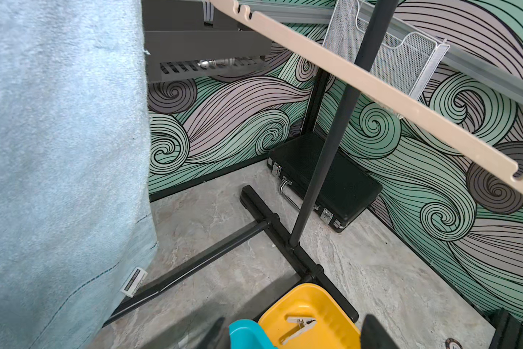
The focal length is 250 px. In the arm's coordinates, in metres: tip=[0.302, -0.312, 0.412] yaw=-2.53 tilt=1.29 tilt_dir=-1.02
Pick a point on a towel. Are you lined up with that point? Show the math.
Towel: at (53, 236)
Going straight down, the gripper lands: below the image
Offset right in the image ≈ -0.156 m
Offset up in the image ≈ 0.067 m
Image right, in the arm's axes = (cos(yaw), sin(yaw)) = (cos(-2.53), sin(-2.53)) = (-0.819, -0.574)
Image up, in the arm's axes = (-sin(yaw), cos(yaw)) = (0.574, -0.819)
Move = offset right × image right + offset up × image up = -0.156 × (-0.819, -0.574) + 0.067 × (0.574, -0.819) = (0.166, 0.035) m
Goal = tip + move = (0.302, -0.312) + (0.166, 0.035) = (0.468, -0.277) m
Length of the move = √(0.166² + 0.035²) = 0.170 m
Lined up (within 0.02 m)? 0.170 ≥ 0.02, so no
